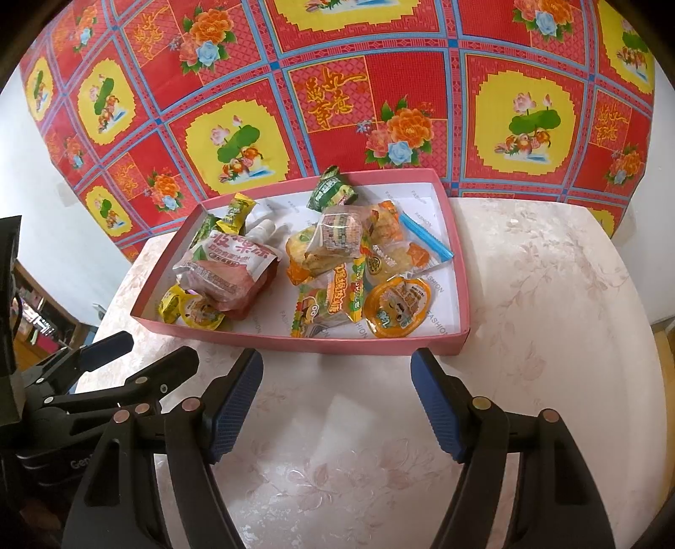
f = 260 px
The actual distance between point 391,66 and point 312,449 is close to 28.0 cm.
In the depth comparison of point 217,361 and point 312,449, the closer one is point 312,449.
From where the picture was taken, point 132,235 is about 34.6 cm away.
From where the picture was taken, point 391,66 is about 15.2 cm away.
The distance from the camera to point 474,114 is 16.9 cm.
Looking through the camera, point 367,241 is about 17.6 cm away.
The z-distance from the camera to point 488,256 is 18.5 cm.
